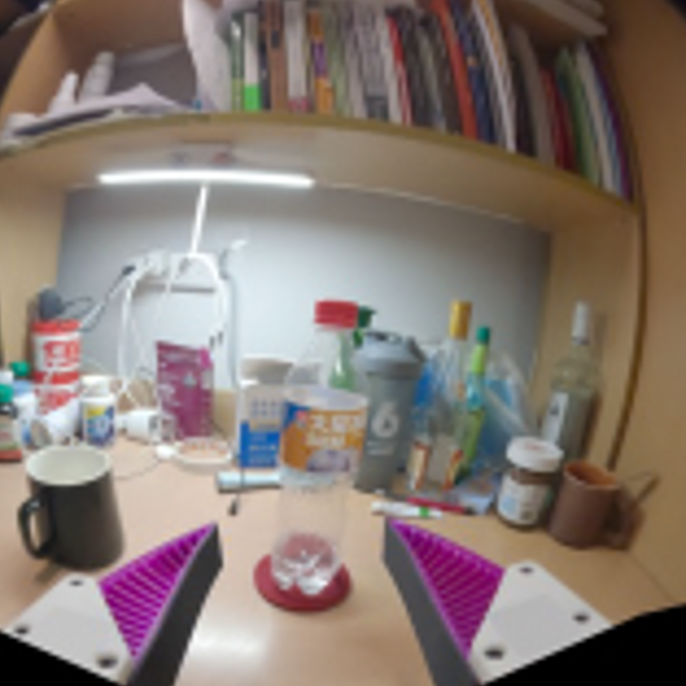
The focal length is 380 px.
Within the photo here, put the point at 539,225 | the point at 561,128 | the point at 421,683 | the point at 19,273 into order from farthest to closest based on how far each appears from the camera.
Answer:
the point at 539,225, the point at 19,273, the point at 561,128, the point at 421,683

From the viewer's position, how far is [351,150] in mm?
455

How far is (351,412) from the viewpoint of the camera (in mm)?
215

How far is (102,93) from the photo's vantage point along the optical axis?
476mm

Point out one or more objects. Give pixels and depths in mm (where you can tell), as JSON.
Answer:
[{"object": "small clear glass cup", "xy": [303, 570]}, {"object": "white jug-looking container", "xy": [268, 373], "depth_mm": 540}, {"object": "dark mug", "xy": [72, 509], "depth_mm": 242}, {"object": "strip light", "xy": [207, 181]}]

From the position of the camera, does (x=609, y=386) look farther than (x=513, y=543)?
Yes

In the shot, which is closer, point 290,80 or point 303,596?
point 303,596

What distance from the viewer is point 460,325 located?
1.668 ft

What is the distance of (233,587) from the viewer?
0.959 ft

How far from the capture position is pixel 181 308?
767 mm

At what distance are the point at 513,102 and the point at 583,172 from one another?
0.174 meters

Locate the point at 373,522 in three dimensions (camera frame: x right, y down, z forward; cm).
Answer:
(4.3, 22.6, 44.8)

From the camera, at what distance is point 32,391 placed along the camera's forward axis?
477 mm

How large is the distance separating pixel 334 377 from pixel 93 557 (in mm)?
285

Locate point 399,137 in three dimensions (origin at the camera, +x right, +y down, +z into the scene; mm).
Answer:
(70, -235, 388)

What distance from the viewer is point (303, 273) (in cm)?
76.5

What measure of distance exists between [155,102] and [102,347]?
2.044 feet

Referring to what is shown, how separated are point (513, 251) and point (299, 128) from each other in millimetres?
560
